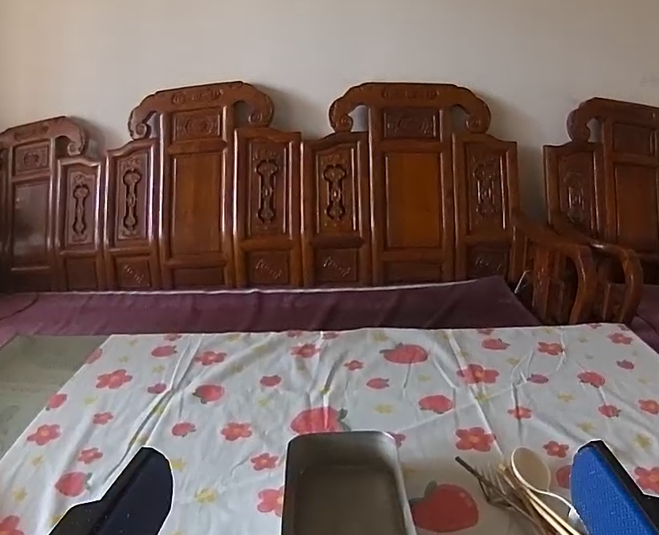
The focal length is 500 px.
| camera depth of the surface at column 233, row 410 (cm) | 68.8 |
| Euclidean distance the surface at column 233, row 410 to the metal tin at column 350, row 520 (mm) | 278 |
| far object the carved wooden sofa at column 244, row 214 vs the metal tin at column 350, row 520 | carved wooden sofa |
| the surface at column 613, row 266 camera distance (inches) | 43.9 |
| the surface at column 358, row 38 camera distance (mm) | 1515 |
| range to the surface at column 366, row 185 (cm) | 155.4 |
